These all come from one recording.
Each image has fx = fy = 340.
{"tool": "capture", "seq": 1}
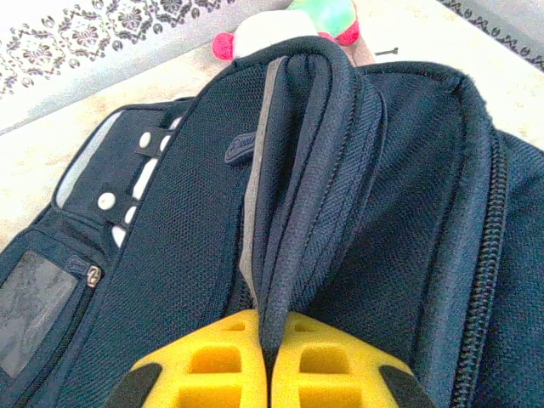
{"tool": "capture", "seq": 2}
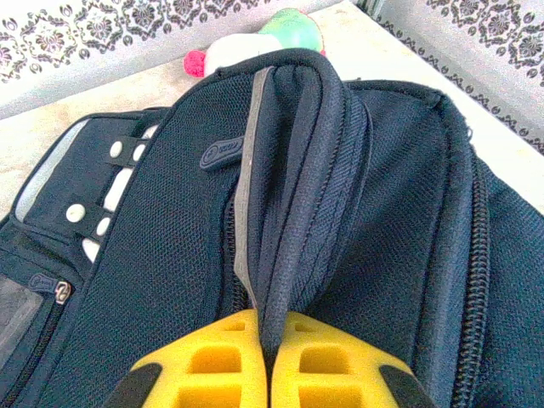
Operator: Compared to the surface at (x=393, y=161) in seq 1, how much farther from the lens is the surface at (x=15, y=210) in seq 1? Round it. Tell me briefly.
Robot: 27 cm behind.
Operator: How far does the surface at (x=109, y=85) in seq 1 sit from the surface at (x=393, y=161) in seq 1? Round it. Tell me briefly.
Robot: Close to 48 cm.
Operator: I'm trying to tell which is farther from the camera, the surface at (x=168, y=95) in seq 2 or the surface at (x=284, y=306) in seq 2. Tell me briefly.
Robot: I think the surface at (x=168, y=95) in seq 2.
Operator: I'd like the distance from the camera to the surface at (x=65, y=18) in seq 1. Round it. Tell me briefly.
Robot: Somewhere near 38 cm.
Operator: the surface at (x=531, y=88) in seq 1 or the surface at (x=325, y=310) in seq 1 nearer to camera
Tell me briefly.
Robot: The surface at (x=325, y=310) in seq 1 is nearer.
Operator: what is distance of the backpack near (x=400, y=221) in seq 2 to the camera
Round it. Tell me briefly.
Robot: That's 10 cm.
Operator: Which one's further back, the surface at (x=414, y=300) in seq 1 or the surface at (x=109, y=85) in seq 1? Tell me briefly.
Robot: The surface at (x=109, y=85) in seq 1 is the farther one.
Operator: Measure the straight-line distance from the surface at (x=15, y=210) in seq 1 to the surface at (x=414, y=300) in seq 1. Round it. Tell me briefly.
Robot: My estimate is 44 cm.
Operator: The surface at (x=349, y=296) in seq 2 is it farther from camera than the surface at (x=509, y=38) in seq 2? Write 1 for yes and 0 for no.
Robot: 0
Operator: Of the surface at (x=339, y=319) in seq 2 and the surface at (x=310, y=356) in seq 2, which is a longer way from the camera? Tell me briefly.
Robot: The surface at (x=339, y=319) in seq 2 is deeper.
